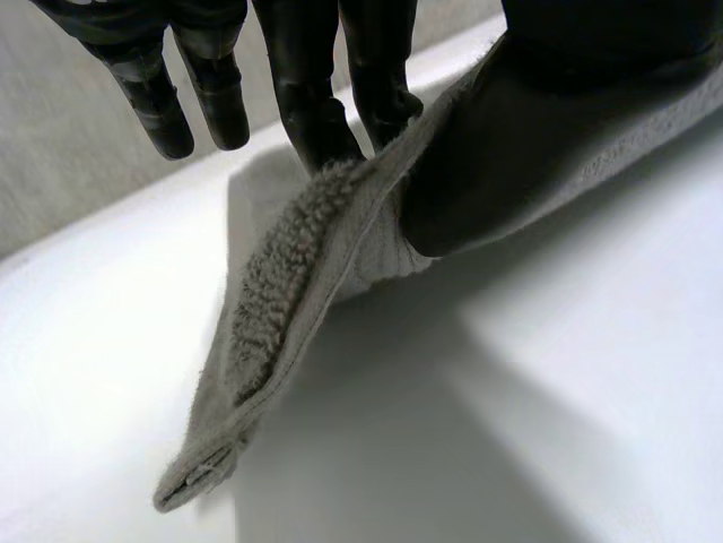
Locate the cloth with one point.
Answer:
[293,283]

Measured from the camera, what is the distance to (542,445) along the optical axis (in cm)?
21.3

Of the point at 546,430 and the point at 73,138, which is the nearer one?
the point at 546,430

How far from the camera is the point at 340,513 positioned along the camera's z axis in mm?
209

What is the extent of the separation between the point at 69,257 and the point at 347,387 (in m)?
0.42

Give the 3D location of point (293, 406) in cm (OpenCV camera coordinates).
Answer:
(-4.0, 7.6, 25.7)

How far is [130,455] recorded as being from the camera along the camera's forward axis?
25.6cm

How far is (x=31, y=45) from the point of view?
0.52m

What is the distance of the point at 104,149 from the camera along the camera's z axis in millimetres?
593

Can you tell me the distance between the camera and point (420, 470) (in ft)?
0.71

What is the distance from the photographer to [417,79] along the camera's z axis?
23.44 inches

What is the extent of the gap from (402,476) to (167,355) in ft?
0.62

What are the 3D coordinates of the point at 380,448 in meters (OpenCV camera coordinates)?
(0.009, 0.089, 0.228)

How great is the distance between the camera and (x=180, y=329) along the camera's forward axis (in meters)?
0.33

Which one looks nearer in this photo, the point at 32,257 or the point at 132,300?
the point at 132,300

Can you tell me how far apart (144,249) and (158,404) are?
0.22 m

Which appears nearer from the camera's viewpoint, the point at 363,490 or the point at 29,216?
the point at 363,490

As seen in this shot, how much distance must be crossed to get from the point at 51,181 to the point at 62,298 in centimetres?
24.9
